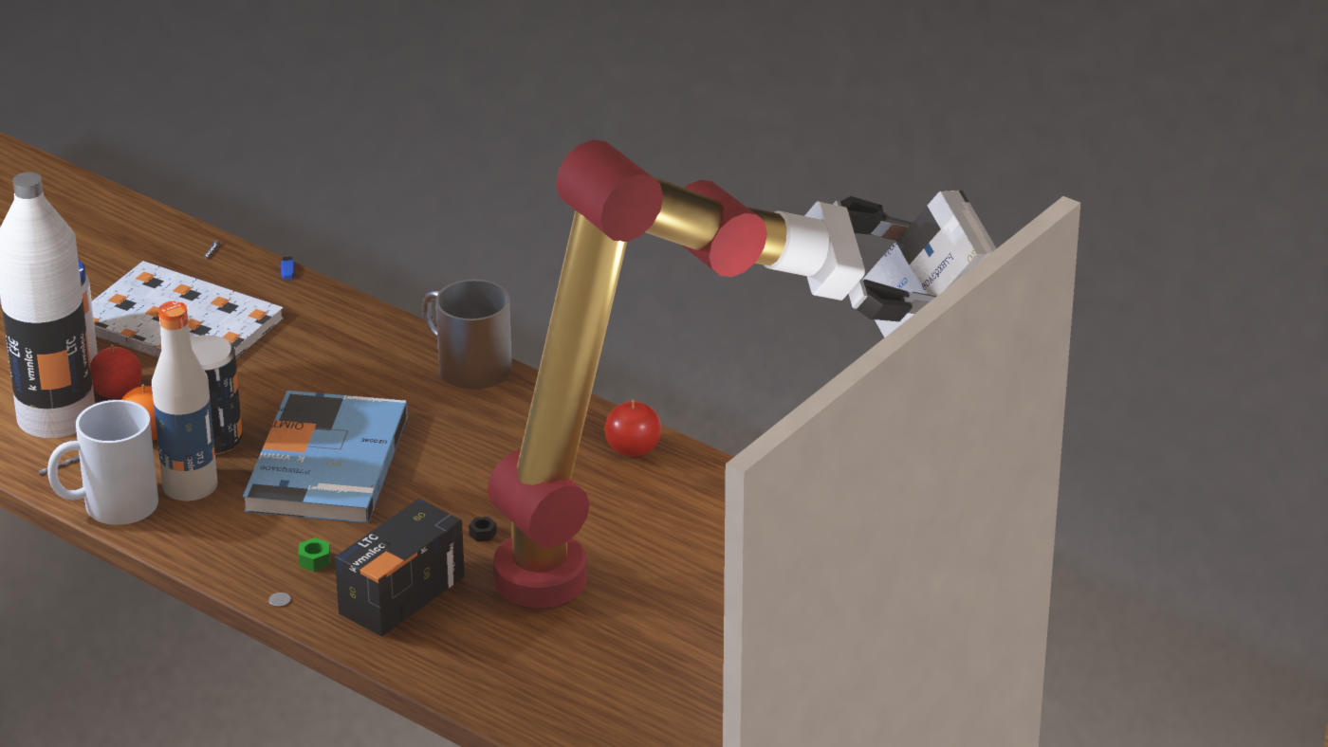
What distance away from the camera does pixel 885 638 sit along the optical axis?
3390 mm

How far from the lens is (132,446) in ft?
12.197

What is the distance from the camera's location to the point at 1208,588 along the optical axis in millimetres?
5012

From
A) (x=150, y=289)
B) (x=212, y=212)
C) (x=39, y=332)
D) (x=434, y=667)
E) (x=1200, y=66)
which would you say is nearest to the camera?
(x=434, y=667)

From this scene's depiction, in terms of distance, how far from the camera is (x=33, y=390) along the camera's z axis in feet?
12.675

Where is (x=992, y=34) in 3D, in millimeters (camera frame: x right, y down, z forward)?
(594, -613, 6335)

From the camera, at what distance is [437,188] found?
5.907 metres

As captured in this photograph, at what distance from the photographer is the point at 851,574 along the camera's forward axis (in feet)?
10.765

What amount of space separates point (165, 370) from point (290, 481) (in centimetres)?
18.9

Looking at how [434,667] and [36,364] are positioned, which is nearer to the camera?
[434,667]

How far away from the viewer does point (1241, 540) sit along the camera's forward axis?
5103mm

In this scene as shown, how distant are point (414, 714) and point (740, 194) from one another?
246.8cm

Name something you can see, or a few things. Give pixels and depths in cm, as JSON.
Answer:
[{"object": "mug", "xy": [471, 333], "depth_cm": 393.0}, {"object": "book", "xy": [325, 457], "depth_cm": 383.1}]

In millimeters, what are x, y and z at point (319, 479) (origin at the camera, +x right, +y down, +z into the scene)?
(-374, 115, 3799)

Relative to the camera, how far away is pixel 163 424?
3751 mm

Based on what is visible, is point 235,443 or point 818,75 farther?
point 818,75

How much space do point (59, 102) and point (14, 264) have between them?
95.51 inches

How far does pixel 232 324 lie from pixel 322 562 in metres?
0.460
